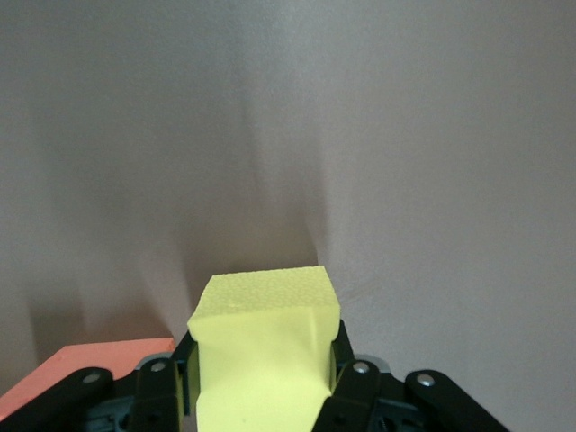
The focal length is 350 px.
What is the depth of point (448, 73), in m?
0.190
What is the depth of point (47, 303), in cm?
19.0
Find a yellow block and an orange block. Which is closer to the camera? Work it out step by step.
Yellow block: at (263, 326), depth ~ 13.5 cm
Orange block: at (121, 355), depth ~ 18.1 cm
Compare the depths: 13.5 < 18.1
Closer to the camera: yellow block
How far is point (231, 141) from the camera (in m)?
0.186
